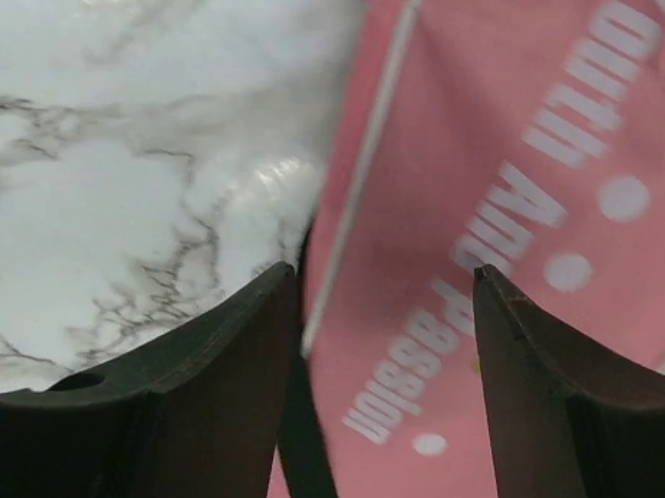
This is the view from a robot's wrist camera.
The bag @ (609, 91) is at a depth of 5.8in.
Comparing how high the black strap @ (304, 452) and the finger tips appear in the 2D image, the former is lower.
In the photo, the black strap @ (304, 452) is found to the left of the gripper.
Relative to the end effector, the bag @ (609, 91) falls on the right.
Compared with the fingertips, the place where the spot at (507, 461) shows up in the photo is lower.
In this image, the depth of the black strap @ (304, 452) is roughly 8.3in.
